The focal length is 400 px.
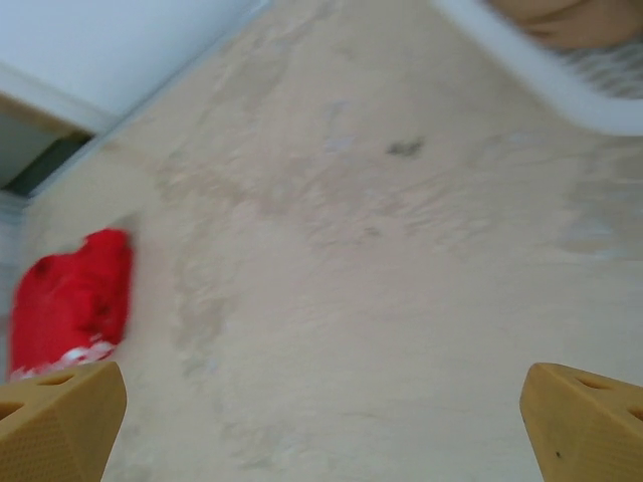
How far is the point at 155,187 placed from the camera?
1.755 feet

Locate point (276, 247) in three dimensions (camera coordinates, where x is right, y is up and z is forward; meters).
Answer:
(-0.041, -0.009, 0.382)

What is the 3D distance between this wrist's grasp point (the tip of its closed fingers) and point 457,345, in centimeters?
20.0

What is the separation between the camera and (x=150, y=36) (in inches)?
23.83

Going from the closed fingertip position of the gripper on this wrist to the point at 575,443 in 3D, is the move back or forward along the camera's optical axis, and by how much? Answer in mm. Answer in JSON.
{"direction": "back", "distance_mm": 18}

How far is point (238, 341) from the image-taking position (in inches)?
15.06

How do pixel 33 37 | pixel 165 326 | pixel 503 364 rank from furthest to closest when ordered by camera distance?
pixel 33 37, pixel 165 326, pixel 503 364

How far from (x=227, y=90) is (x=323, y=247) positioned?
10.32 inches

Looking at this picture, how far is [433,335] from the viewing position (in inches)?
10.91

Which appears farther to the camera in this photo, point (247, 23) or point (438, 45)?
point (247, 23)

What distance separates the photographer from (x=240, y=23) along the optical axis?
505 mm

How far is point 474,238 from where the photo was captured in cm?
27.6

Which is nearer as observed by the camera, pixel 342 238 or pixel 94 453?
pixel 94 453

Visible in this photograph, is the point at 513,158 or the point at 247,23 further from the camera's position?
the point at 247,23

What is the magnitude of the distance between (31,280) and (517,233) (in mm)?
661

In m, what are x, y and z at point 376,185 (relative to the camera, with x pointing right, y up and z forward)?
(0.048, 0.045, 0.333)

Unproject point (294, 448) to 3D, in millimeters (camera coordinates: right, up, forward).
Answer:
(-20, -171, 320)

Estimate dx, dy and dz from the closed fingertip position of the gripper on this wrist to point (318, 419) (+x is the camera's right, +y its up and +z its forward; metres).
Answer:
(-0.001, -0.110, 0.220)

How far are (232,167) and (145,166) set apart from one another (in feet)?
0.62

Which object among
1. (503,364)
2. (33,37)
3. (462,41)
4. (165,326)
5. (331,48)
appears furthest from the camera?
(33,37)

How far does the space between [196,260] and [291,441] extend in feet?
0.73

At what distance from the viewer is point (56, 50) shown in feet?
1.99

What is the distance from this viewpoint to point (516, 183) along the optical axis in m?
0.27

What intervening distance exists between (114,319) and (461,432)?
41.8 centimetres

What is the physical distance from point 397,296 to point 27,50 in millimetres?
676

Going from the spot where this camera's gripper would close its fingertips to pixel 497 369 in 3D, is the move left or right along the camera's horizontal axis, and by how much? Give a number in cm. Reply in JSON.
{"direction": "right", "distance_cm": 11.3}

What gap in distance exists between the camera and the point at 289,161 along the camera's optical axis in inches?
15.67
